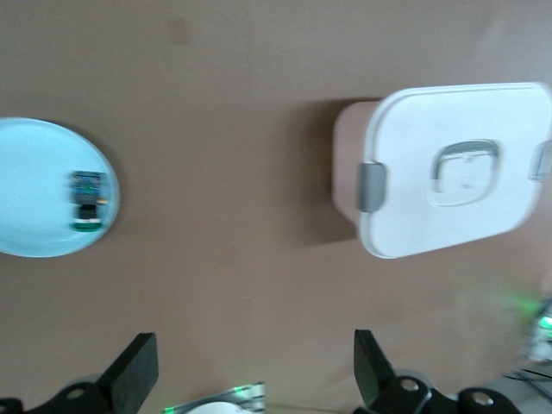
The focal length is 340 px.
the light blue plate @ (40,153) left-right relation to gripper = left
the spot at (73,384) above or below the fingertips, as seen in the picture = below
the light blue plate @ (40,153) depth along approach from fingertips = 27.3 centimetres
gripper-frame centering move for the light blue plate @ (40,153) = 29.7 centimetres left, 11.3 centimetres up
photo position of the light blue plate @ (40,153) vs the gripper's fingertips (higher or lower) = higher
